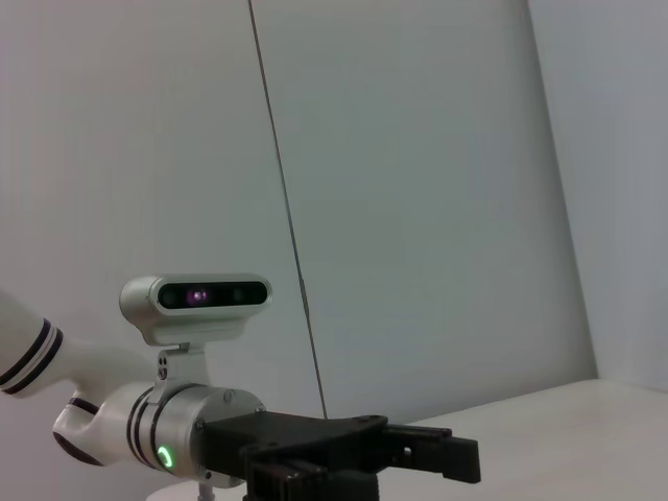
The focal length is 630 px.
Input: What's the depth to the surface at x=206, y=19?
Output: Roughly 76.3 centimeters.
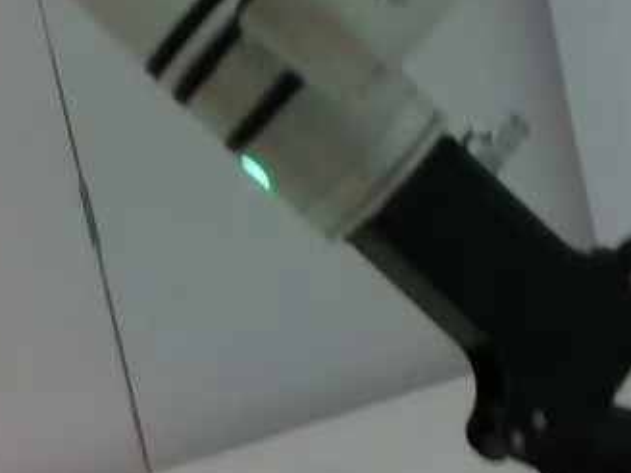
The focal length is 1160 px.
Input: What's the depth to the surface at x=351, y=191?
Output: Roughly 35.7 centimeters.
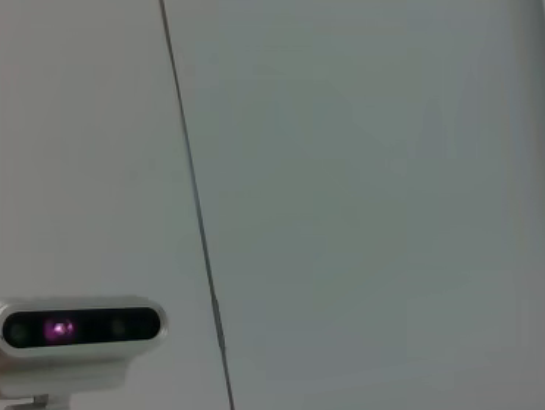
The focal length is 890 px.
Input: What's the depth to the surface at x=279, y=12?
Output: Roughly 81.6 centimeters.
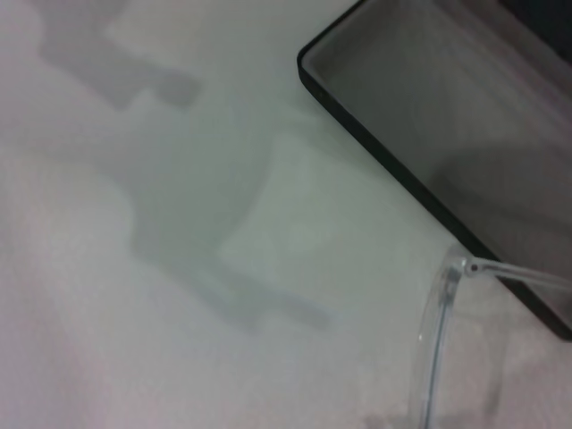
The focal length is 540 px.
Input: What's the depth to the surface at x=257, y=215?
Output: Roughly 23.2 centimeters.
